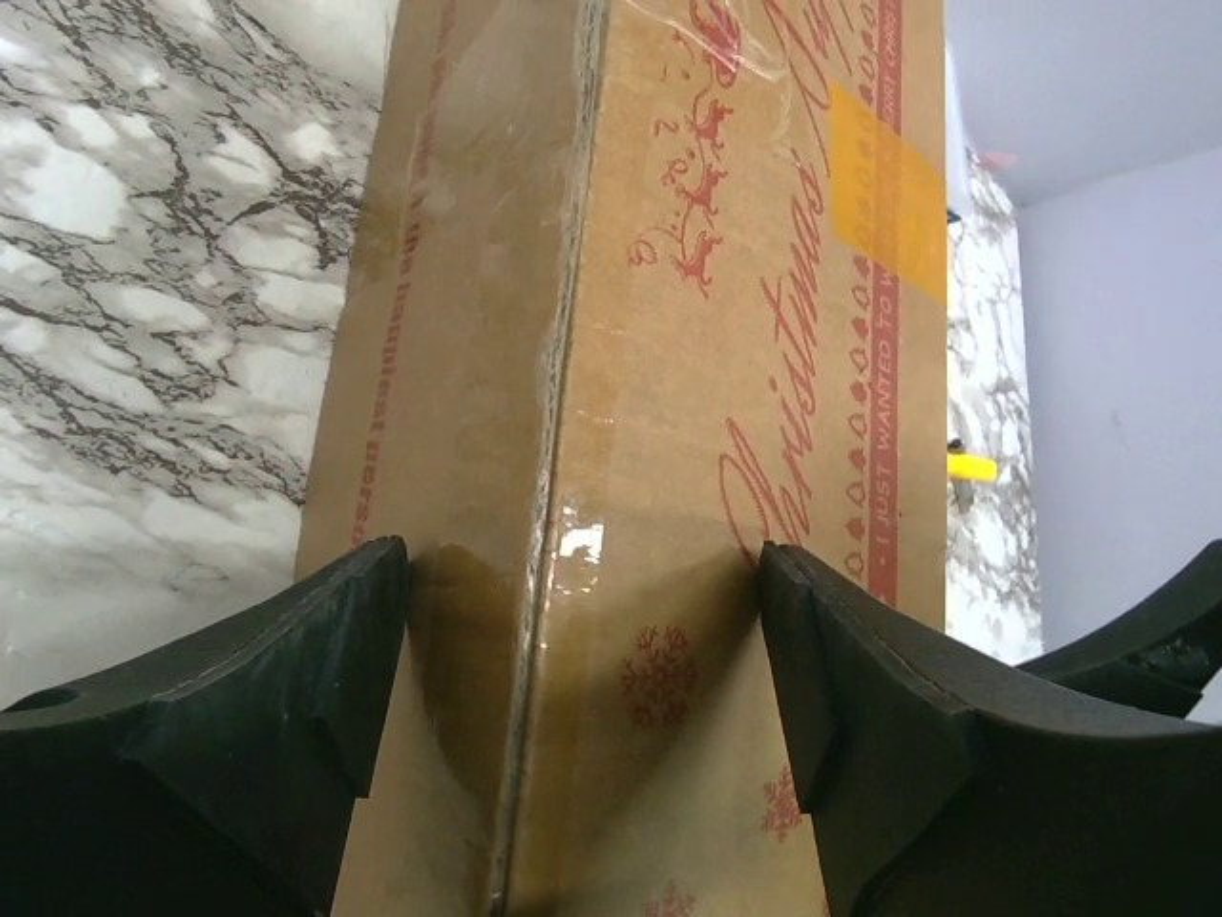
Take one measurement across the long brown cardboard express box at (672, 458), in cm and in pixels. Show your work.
Physical size ≈ 17.3 cm
Edges: (314, 458), (942, 458)
Size in pixels = 942 − 314 = 628 px
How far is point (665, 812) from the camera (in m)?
0.130
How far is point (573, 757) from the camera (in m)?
0.115
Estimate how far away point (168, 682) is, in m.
0.079
